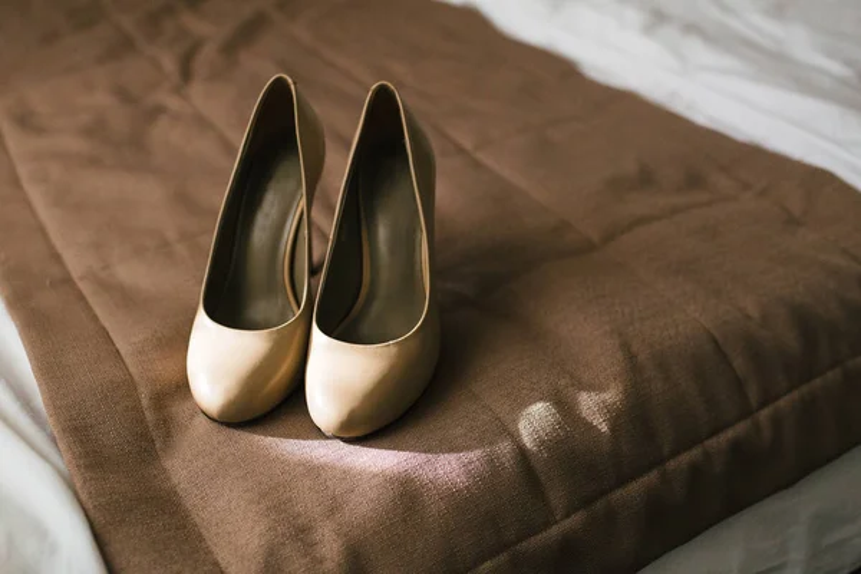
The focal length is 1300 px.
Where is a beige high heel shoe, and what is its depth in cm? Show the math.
Location: (378, 279)
Edges: (355, 436), (392, 86)
Size in the image = √((392 - 355)² + (436 - 86)²) = 352 px
Real size ≈ 21.0 cm
Depth = focal length × real size / size in the image = 1300 × 21.0 / 352 = 77.6 cm
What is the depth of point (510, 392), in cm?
71.8
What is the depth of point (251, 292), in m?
0.79
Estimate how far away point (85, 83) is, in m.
1.03
